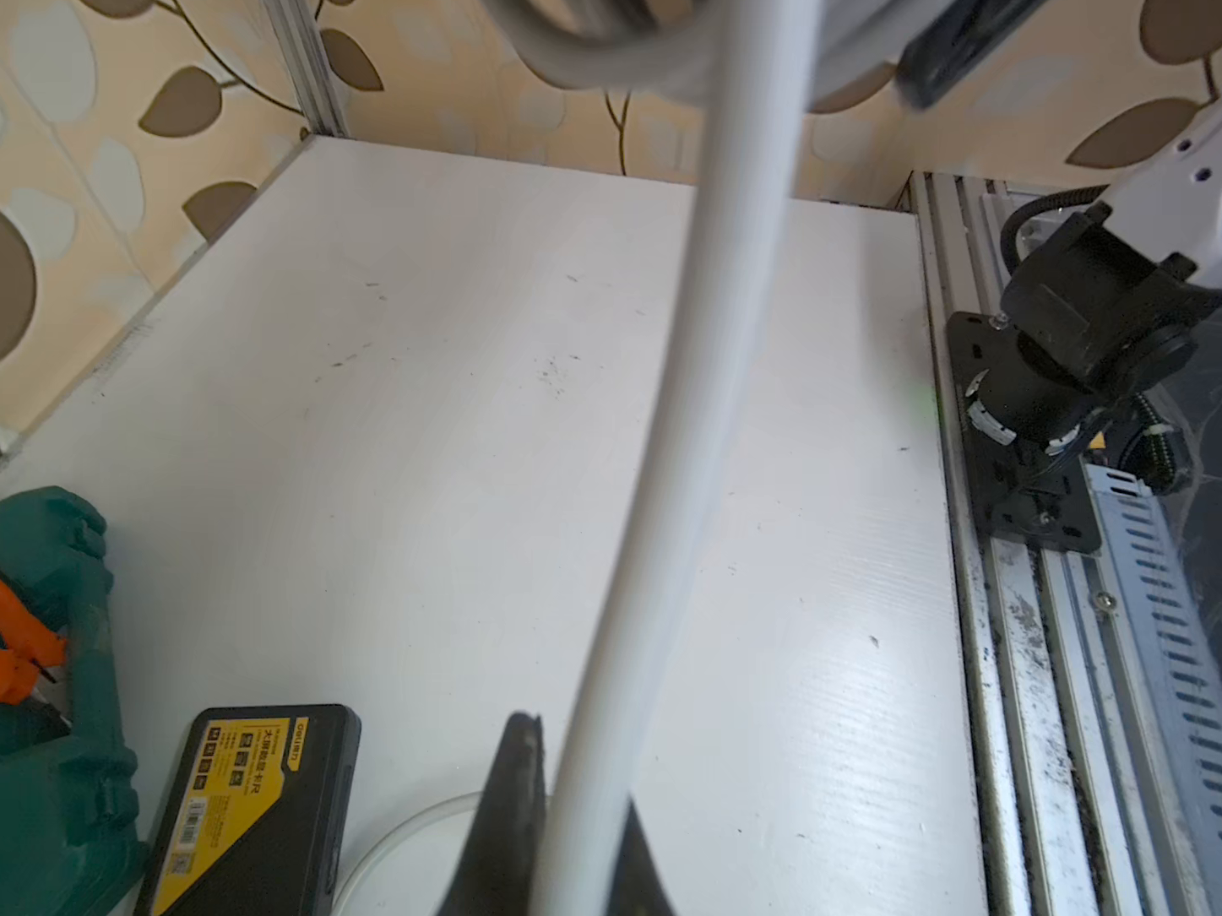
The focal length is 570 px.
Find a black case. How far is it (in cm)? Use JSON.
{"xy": [263, 886], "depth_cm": 26.8}
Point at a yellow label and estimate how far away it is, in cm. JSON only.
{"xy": [235, 777], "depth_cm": 29.5}
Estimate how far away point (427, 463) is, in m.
0.432
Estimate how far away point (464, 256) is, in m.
0.569
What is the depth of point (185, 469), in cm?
43.8
